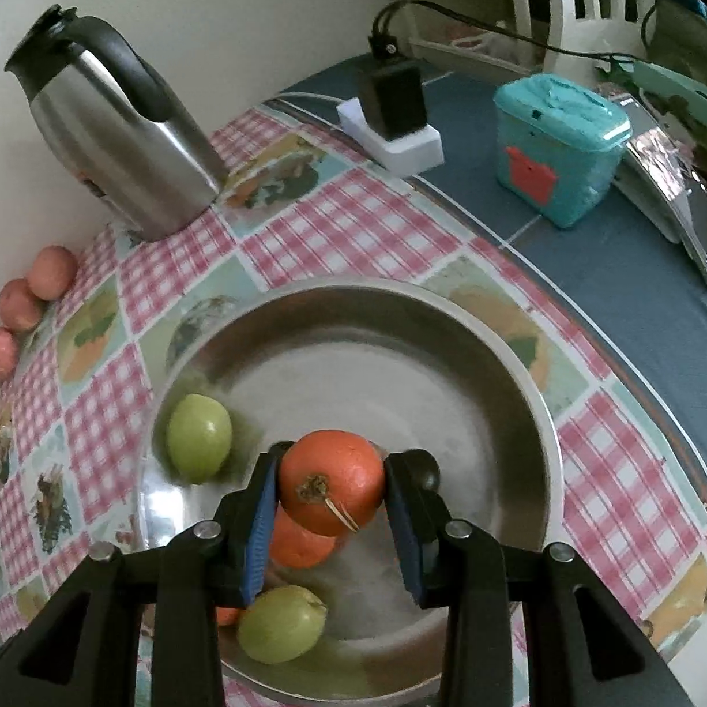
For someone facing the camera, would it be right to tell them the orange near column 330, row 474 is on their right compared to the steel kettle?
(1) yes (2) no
2
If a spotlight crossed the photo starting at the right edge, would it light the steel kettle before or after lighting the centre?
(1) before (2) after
2
